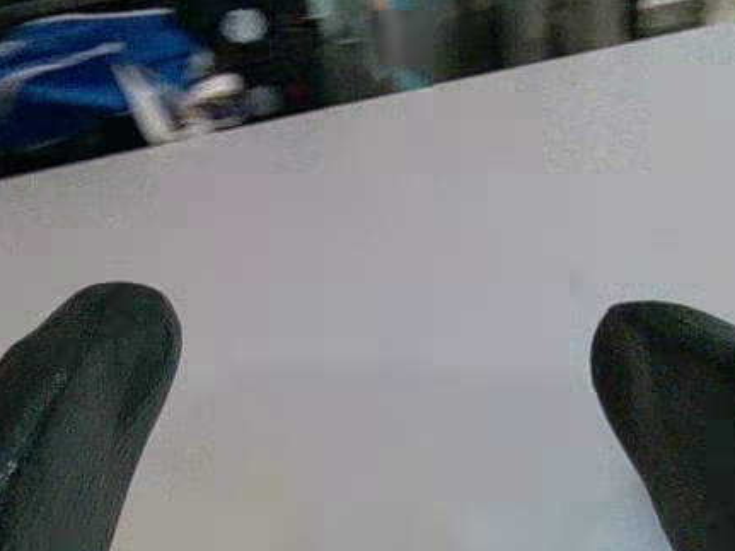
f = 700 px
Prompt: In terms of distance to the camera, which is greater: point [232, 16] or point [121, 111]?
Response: Point [232, 16].

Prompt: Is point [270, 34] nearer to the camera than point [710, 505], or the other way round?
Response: Point [710, 505].

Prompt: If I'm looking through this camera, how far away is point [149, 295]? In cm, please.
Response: ~9.7 cm.

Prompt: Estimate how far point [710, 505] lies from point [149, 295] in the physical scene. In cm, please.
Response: ~7.5 cm.

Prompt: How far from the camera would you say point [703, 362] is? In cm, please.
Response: ~8.2 cm.

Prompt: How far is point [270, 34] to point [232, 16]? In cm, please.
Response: ~5.6 cm.

